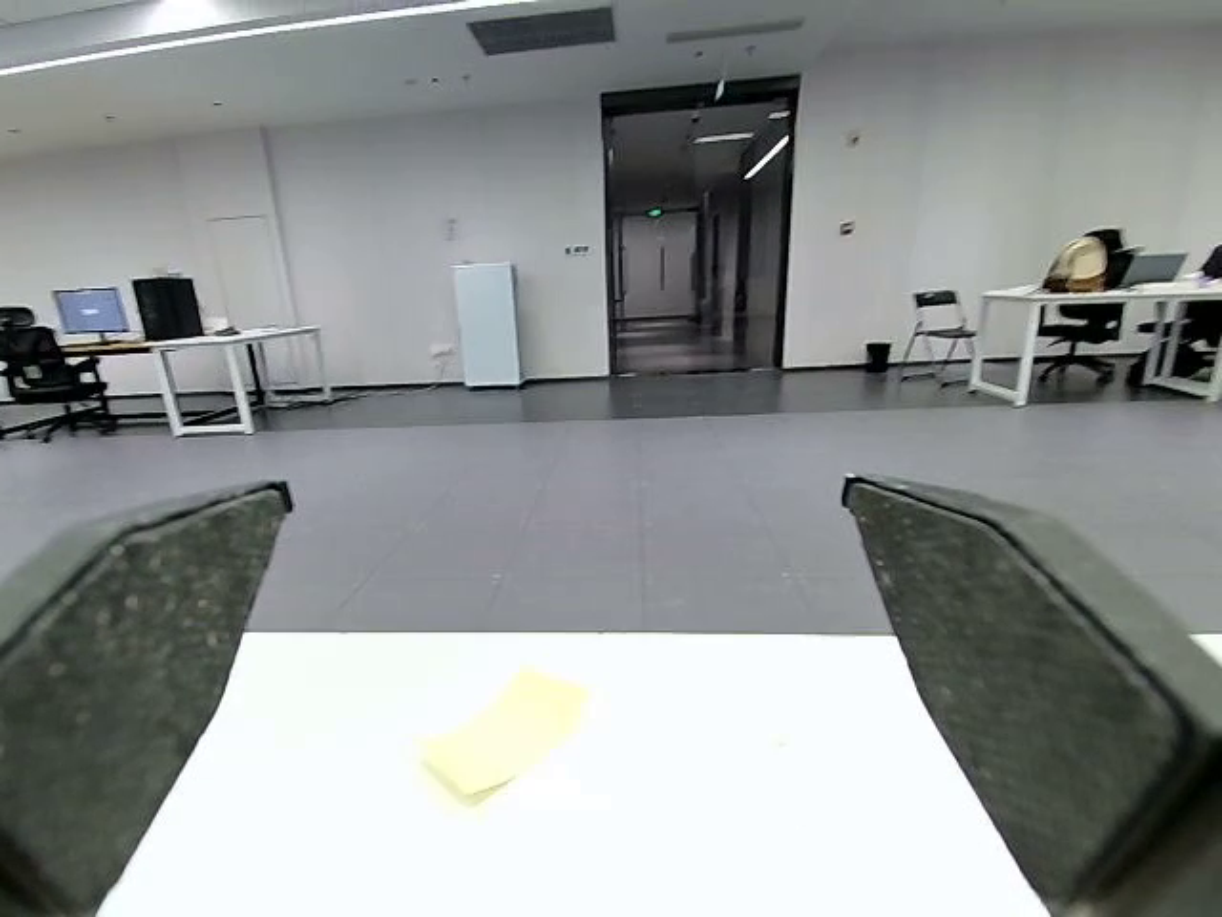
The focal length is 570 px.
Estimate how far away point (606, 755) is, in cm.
29.6
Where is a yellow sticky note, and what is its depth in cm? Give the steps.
Position in the image: (531, 717)
Endpoints: (443, 779), (575, 684)
Apparent size = sqrt((575 - 443)**2 + (779 - 684)**2) = 163 px
True size ~ 8.9 cm
Depth = focal length * true size / apparent size = 570 * 8.9 / 163 = 31.1 cm
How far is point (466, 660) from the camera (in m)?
0.377
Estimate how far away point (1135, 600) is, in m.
0.054
